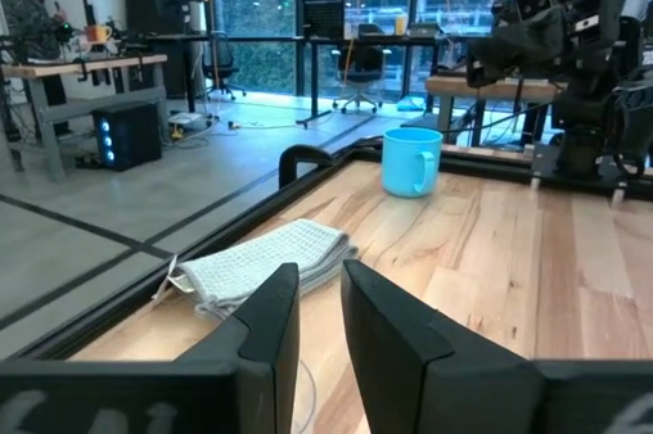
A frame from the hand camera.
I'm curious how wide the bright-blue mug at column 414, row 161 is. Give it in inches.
3 in, roughly.
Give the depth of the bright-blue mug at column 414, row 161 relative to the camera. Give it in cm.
About 60 cm from the camera.
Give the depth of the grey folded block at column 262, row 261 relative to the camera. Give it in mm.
433 mm or so.
